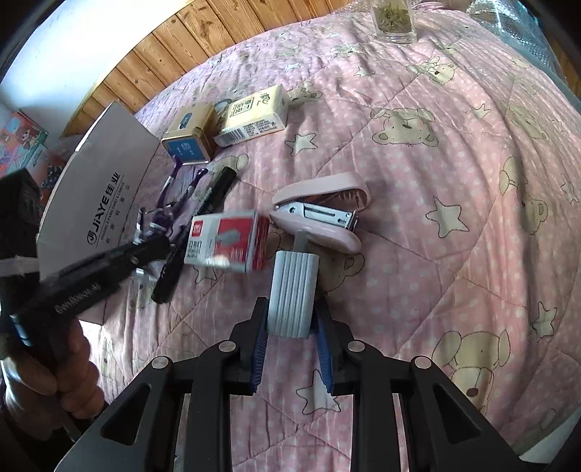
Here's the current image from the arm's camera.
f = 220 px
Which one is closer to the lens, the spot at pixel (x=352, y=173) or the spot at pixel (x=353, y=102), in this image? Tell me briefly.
Should be the spot at pixel (x=352, y=173).
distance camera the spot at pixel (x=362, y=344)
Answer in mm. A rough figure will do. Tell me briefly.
Its depth is about 78 mm.
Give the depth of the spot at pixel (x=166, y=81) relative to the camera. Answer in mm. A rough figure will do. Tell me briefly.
Roughly 484 mm.
